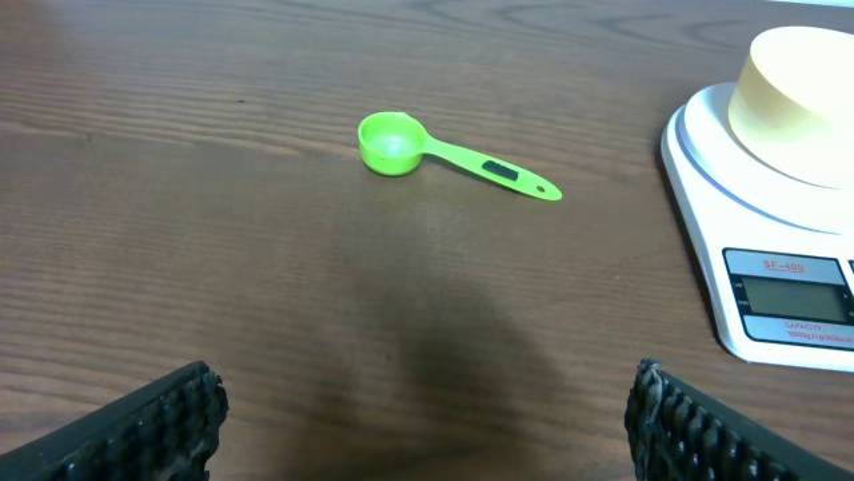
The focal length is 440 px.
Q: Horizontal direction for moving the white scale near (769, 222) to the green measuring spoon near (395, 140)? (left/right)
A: Left
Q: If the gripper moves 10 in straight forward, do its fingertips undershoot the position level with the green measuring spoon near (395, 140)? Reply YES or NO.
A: NO
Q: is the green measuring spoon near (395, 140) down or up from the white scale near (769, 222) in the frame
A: Up
